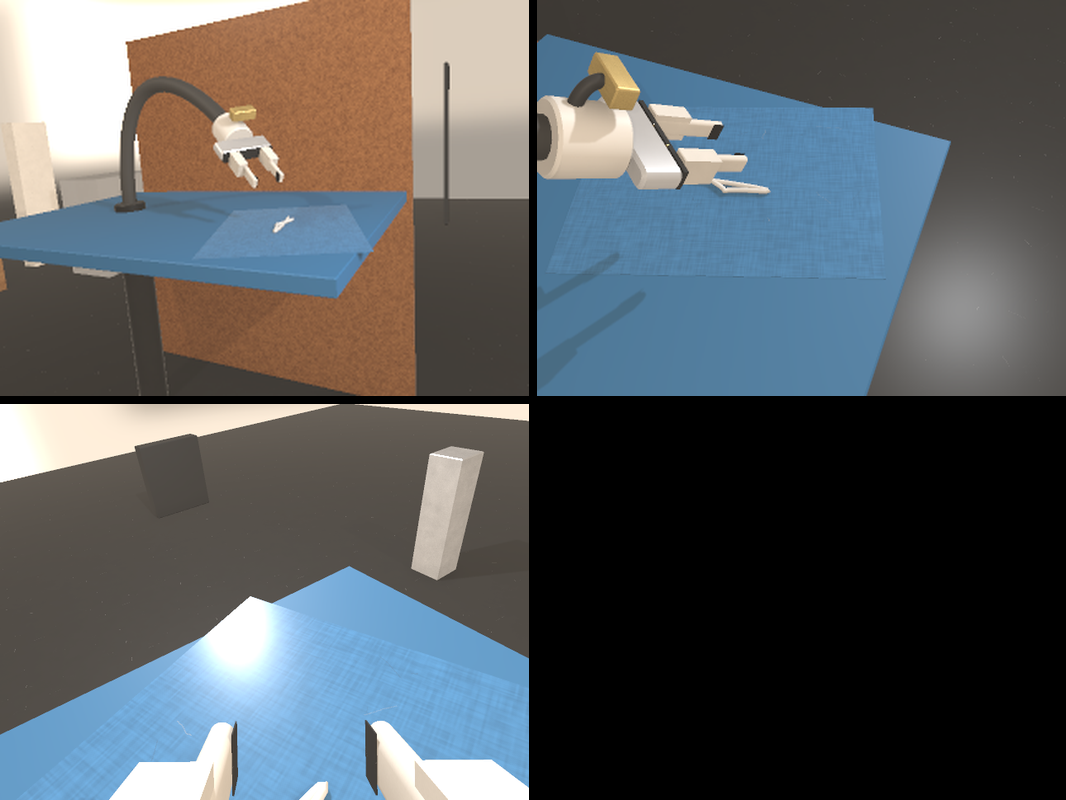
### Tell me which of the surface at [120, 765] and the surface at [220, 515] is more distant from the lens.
The surface at [220, 515]

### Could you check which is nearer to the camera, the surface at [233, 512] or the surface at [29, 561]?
The surface at [29, 561]

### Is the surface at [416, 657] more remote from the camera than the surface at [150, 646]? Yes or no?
No

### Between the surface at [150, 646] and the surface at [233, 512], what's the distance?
133 centimeters

